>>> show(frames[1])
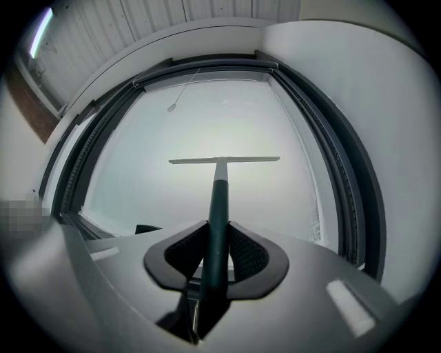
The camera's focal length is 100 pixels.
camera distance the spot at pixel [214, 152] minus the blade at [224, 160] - 8.7 cm
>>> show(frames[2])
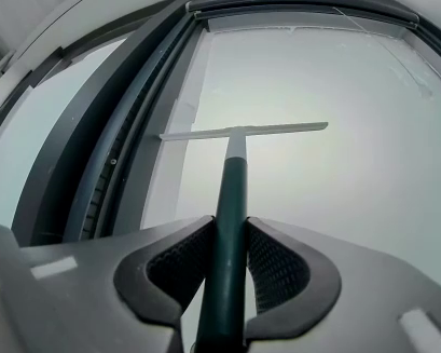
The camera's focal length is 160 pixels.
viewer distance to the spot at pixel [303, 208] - 17.3 cm
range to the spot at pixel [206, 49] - 34.6 cm
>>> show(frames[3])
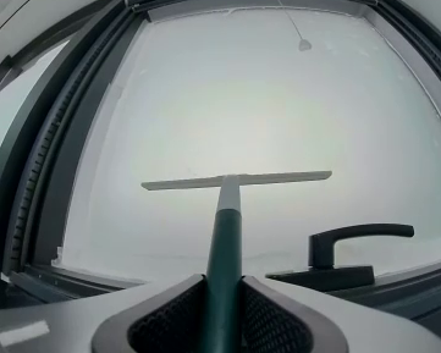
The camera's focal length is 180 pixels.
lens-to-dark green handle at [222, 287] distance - 9.1 cm
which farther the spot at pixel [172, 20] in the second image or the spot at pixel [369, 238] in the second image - the spot at pixel [172, 20] in the second image
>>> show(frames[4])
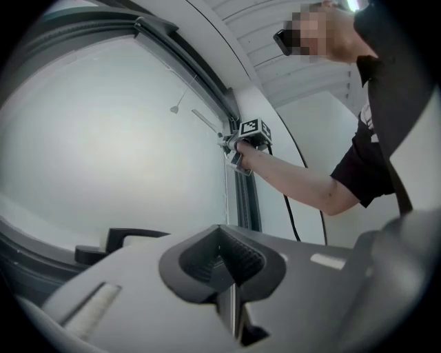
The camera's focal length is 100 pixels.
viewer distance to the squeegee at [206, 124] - 47.9 cm
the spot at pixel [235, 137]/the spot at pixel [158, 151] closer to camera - the spot at pixel [158, 151]
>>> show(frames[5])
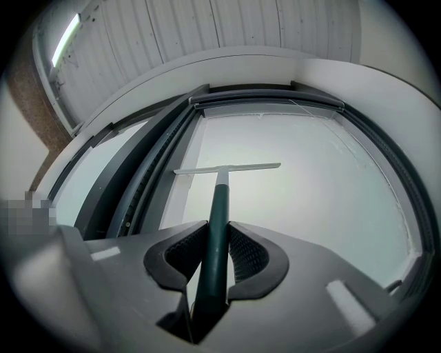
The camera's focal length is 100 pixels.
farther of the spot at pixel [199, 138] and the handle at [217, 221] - the spot at pixel [199, 138]
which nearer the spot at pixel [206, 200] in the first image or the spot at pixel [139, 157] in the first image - the spot at pixel [206, 200] in the first image
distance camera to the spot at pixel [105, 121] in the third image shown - 32.5 cm
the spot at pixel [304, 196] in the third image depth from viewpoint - 21.7 cm
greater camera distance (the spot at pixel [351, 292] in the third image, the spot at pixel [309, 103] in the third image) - the spot at pixel [309, 103] in the third image
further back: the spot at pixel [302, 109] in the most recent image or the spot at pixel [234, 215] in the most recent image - the spot at pixel [302, 109] in the most recent image
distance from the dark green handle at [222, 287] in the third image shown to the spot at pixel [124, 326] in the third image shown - 5.9 cm
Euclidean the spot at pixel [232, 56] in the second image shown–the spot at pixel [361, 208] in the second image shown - 38.5 cm
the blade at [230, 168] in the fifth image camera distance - 17.5 cm
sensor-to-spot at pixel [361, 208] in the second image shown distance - 15.5 cm
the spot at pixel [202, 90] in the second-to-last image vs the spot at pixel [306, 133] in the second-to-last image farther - the spot at pixel [202, 90] in the second-to-last image
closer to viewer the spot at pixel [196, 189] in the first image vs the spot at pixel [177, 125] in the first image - the spot at pixel [196, 189] in the first image
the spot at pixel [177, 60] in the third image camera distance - 37.7 cm
